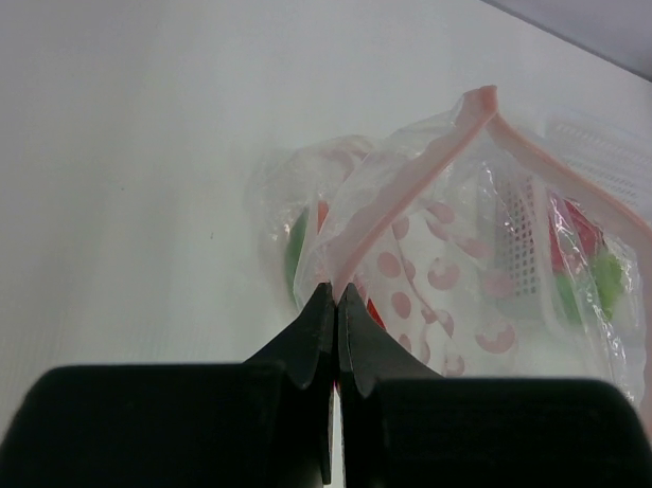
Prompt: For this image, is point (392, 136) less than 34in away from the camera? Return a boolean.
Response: true

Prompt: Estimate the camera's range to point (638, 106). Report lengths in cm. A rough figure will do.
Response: 71

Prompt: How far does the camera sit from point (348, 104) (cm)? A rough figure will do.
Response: 48

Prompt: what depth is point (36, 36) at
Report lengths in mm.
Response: 372

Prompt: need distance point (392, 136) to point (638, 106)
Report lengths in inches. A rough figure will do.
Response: 21

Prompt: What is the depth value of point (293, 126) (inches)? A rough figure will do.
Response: 17

